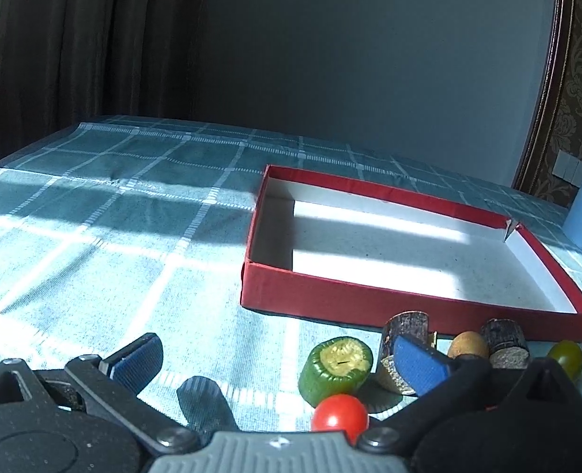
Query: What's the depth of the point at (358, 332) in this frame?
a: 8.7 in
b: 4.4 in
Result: a
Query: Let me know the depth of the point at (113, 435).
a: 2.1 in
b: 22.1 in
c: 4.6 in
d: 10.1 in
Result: a
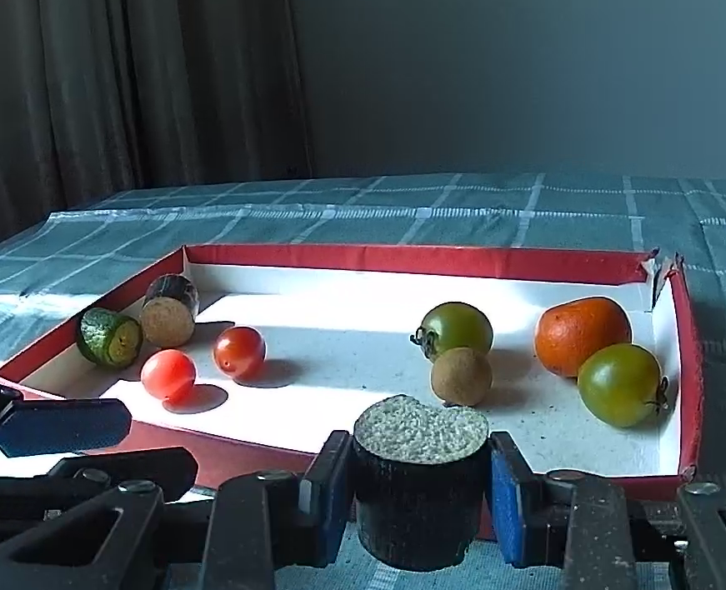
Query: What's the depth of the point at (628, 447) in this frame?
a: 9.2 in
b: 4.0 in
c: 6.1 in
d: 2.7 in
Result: a
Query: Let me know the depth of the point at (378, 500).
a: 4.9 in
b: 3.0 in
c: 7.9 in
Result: a
